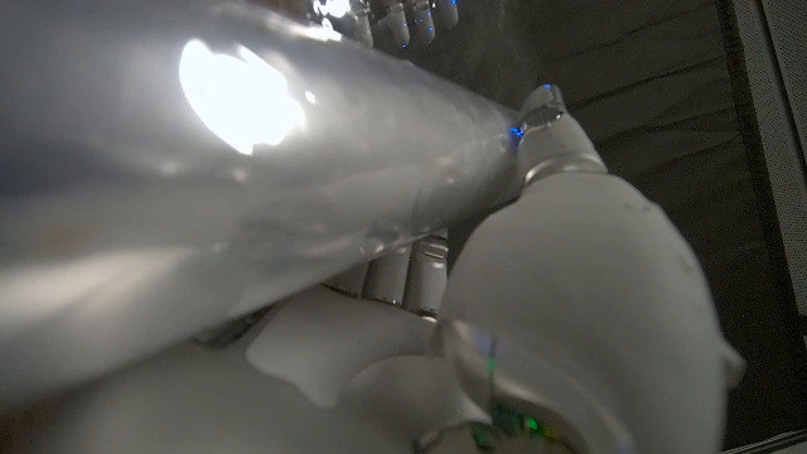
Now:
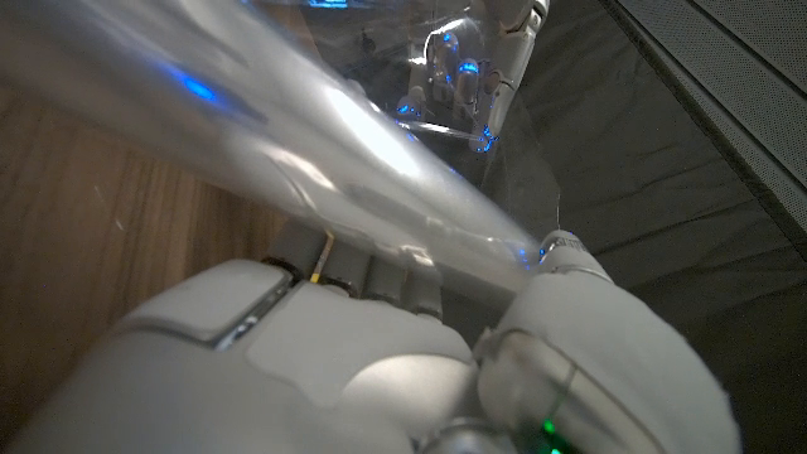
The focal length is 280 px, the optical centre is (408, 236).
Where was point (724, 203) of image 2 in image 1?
[695, 58]
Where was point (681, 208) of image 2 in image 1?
[654, 63]
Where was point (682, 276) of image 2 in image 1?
[633, 135]
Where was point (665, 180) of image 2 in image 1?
[649, 28]
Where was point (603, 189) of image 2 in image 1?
[585, 36]
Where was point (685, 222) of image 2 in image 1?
[653, 78]
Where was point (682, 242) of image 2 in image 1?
[644, 100]
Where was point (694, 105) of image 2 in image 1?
out of view
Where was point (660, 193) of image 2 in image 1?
[640, 44]
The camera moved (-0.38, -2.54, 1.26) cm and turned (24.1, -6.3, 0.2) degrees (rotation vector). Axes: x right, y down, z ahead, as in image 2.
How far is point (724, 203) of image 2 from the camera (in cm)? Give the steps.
In image 1: (695, 58)
Lens distortion: small, but non-square pixels can throw off triangulation
Depth ≈ 58.3 cm
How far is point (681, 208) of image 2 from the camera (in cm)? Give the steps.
In image 1: (654, 63)
Lens distortion: small, but non-square pixels can throw off triangulation
Depth ≈ 59.3 cm
